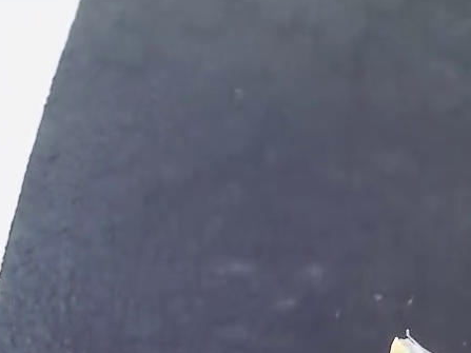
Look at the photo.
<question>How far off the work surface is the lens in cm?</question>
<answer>39 centimetres</answer>
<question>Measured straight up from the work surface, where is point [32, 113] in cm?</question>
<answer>0 centimetres</answer>
